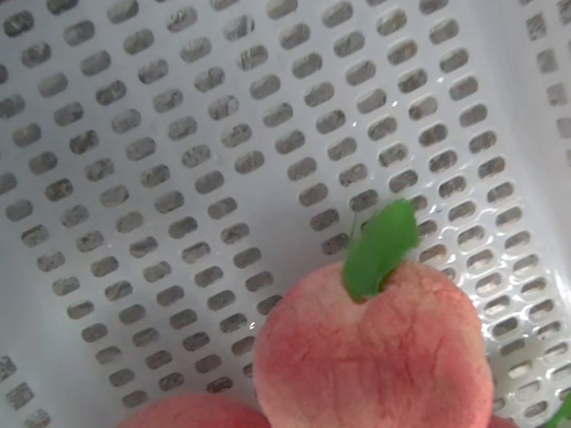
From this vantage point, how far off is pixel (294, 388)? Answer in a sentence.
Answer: From the lens, pixel (294, 388) is about 4.4 in away.
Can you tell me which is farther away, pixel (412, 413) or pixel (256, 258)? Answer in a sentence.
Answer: In terms of distance to the camera, between pixel (412, 413) and pixel (256, 258) the larger belongs to pixel (256, 258).
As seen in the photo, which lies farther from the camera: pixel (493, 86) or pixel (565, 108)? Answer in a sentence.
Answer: Comparing how far pixel (493, 86) and pixel (565, 108) are from the camera, the farther is pixel (493, 86).
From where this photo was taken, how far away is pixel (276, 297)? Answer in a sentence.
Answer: The depth of pixel (276, 297) is 6.7 in.
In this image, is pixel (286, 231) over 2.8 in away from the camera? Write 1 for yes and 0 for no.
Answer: 1
